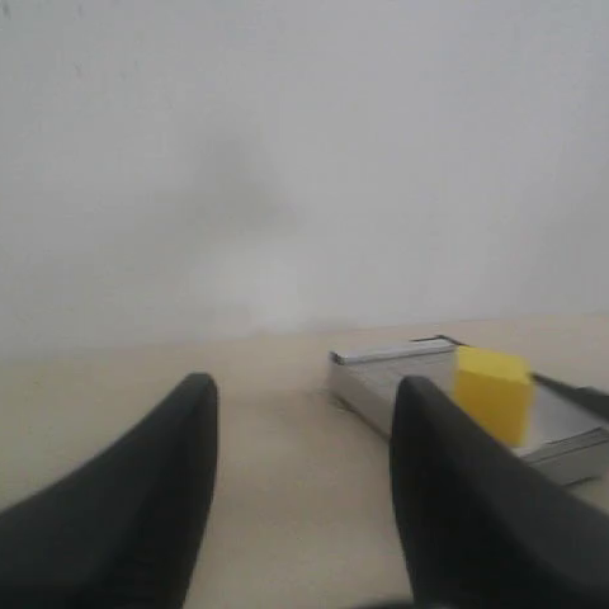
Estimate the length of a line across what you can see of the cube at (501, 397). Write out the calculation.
Actual size ≈ 6.5 cm
Edges: (453, 391), (531, 402)
Apparent size = sqrt((531 - 453)^2 + (402 - 391)^2) = 79 px
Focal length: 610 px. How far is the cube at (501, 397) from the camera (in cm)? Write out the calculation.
Distance from the camera = focal length * actual size / apparent size = 610 * 6.5 / 79 = 50.2 cm
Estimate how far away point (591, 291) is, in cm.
108.7
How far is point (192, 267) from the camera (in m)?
0.701
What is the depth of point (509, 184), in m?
0.899
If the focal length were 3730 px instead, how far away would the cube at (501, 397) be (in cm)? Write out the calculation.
Distance from the camera = focal length * actual size / apparent size = 3730 * 6.5 / 79 = 306.9 cm
